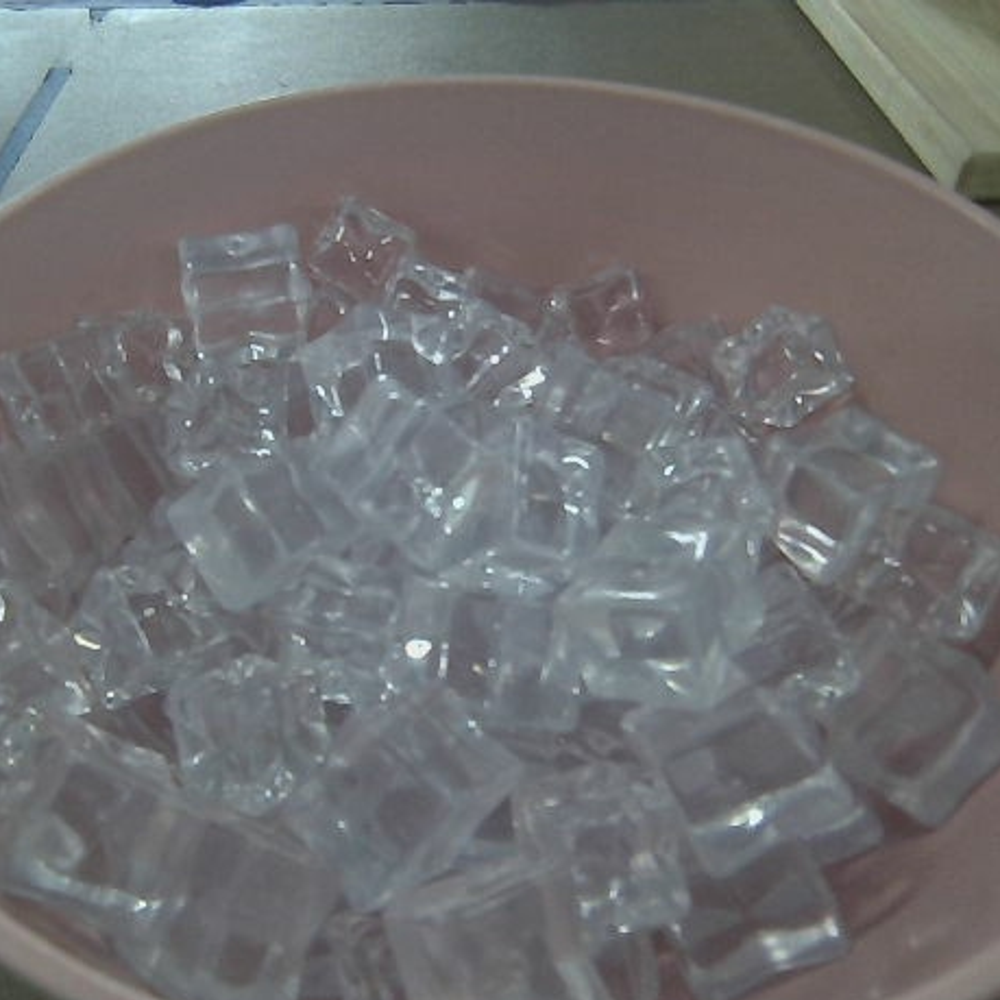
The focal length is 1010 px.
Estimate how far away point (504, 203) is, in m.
0.23
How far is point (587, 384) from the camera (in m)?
0.20
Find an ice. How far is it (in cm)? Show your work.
Position in the image: (497, 970)
Endpoints: (405, 990), (583, 948)
Size in the image = sqrt((583 - 405)**2 + (990 - 948)**2) = 183 px
Real size ~ 2.4 cm
Distance from the camera = focal length * real size / size in the image = 1010 * 2.4 / 183 = 13.2 cm
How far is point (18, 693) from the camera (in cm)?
14.9
